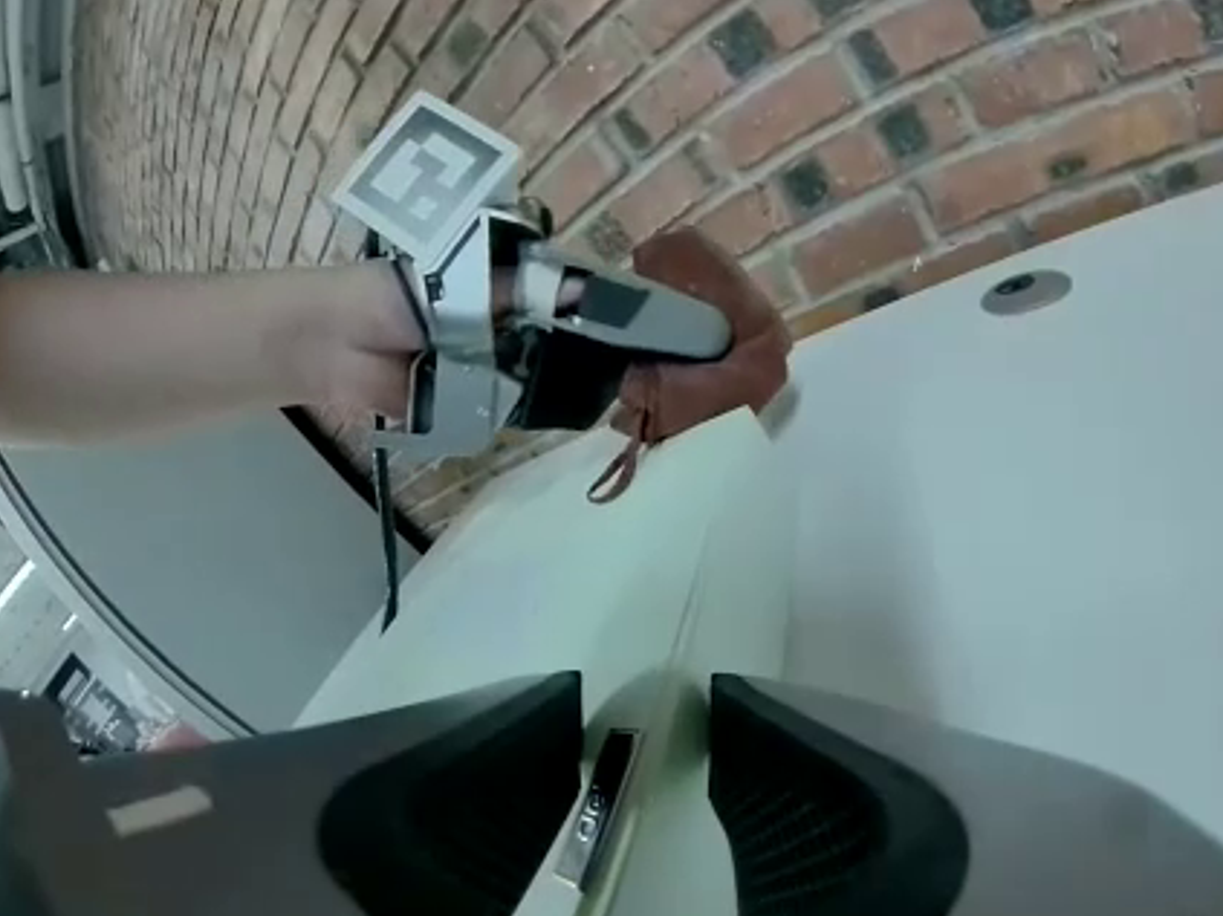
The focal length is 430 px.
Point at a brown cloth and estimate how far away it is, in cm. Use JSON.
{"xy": [666, 400], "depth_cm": 21.1}
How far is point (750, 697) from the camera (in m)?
0.086
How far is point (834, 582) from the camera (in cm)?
17.0
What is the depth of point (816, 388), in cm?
29.4
